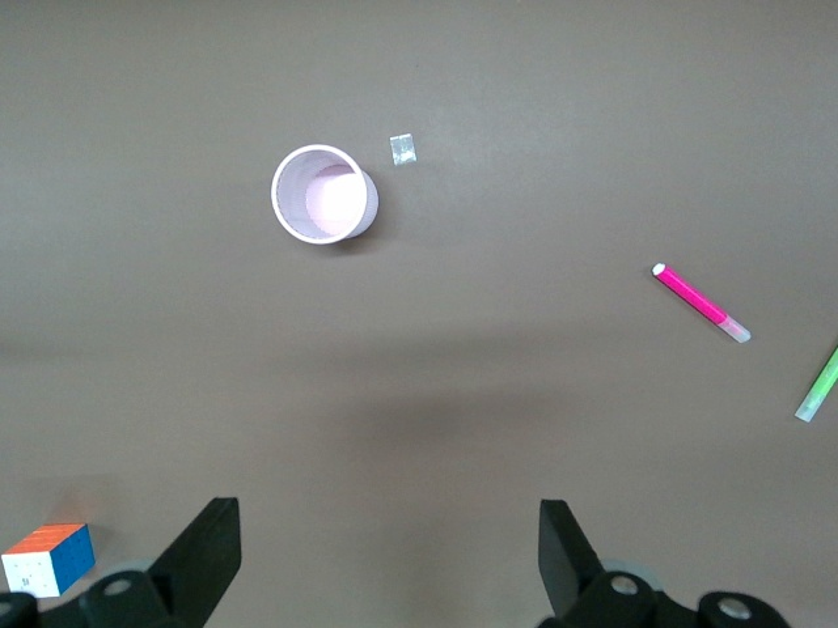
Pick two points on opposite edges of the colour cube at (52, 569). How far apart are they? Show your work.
Real size ~ 9.3 cm
Opposite edges: (39, 528), (61, 595)
Size in the image = sqrt((61 - 39)**2 + (595 - 528)**2) = 71 px
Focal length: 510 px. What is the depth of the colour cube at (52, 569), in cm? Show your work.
Distance from the camera = focal length * real size / size in the image = 510 * 9.3 / 71 = 66.8 cm
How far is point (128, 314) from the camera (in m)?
0.60
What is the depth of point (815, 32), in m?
0.50
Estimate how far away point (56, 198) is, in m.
0.58
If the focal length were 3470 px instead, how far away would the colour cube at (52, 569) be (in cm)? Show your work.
Distance from the camera = focal length * real size / size in the image = 3470 * 9.3 / 71 = 454.5 cm
